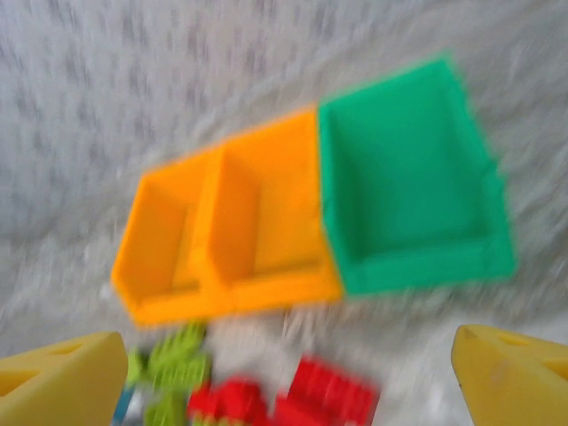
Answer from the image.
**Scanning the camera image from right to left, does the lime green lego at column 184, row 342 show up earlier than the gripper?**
no

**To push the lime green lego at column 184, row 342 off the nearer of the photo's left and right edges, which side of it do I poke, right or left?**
right

